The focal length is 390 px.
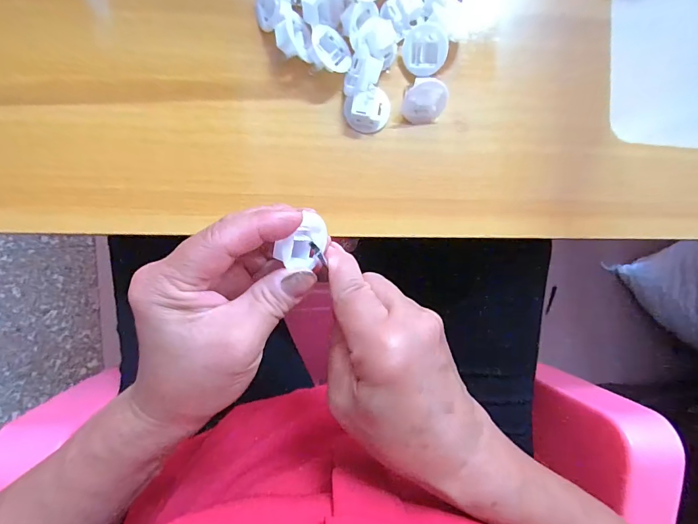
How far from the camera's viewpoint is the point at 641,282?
0.820 m

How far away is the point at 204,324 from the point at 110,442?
2.98 inches

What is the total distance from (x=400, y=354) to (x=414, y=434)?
38 mm

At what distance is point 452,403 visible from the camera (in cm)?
19.1

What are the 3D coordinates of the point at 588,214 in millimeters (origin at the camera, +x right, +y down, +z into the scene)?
(185, -37, 305)

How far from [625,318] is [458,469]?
0.849 metres

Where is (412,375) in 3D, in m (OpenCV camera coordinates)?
(0.028, 0.050, 0.175)

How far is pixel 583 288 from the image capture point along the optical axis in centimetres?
90.3

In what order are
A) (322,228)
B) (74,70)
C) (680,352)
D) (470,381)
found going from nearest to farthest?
(322,228) → (74,70) → (470,381) → (680,352)

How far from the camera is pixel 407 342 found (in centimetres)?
17.7

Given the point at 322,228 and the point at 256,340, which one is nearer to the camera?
the point at 256,340

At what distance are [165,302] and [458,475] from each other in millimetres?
160

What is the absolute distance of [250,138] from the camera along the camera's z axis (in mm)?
275

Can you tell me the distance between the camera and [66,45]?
267mm

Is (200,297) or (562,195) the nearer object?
(200,297)

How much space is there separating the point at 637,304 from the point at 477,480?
2.745 ft

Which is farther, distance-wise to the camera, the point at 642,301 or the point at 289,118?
the point at 642,301

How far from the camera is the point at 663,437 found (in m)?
0.316

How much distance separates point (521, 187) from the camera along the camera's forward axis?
0.980 feet

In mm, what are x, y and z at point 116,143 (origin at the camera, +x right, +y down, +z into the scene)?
(-154, -79, 261)

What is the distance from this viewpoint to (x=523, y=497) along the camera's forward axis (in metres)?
0.200

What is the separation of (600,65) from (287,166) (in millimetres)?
255

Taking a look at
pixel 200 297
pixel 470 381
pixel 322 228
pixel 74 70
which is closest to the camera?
pixel 200 297
